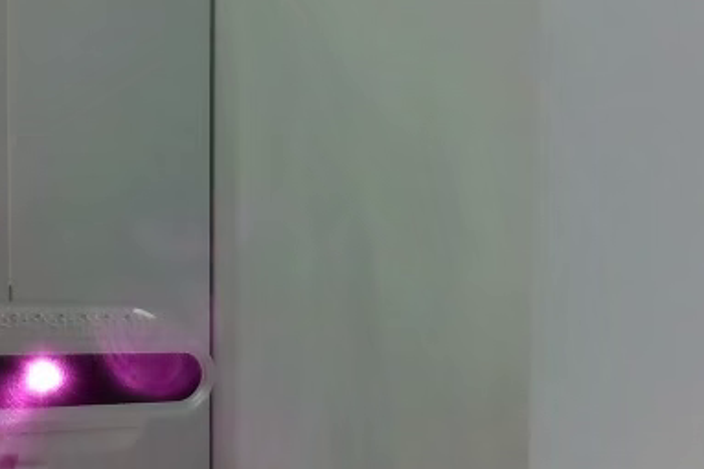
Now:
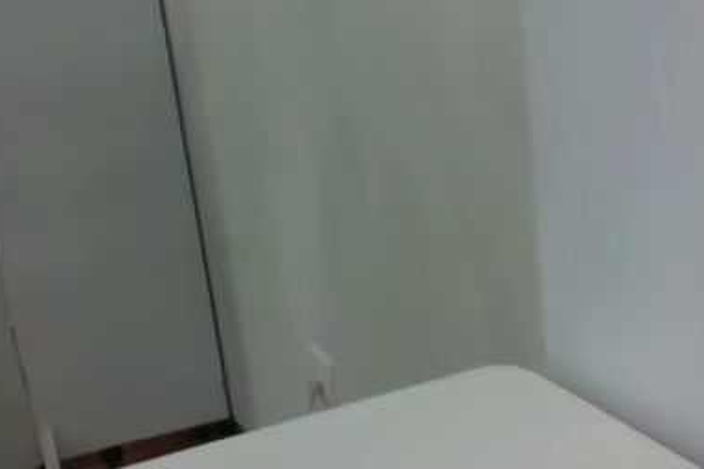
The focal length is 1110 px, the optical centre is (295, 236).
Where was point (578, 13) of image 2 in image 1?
[579, 376]
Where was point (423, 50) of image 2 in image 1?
[447, 379]
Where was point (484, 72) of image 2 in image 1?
[499, 409]
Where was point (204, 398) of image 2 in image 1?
out of view
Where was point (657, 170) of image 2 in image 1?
out of view
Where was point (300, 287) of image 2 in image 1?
out of view
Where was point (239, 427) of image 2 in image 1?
out of view
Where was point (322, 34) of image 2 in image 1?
[357, 348]
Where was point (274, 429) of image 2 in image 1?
out of view
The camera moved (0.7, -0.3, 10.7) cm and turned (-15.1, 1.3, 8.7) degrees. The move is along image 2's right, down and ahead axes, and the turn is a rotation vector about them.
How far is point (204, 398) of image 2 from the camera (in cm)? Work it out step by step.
Match in image 1: out of view, so can't triangulate
Depth: about 216.0 cm
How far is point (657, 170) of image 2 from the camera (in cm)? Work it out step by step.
Match in image 1: out of view, so can't triangulate
Depth: about 63.0 cm
